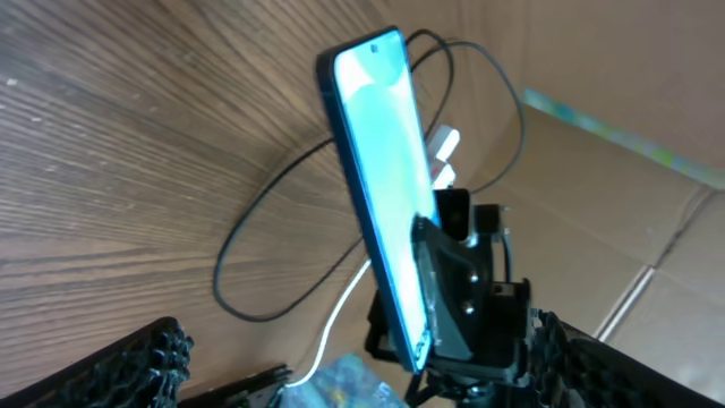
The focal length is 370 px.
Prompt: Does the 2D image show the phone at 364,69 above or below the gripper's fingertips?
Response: above

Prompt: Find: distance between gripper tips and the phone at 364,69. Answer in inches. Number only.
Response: 3.8

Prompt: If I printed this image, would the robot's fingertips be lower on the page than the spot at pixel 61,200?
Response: yes

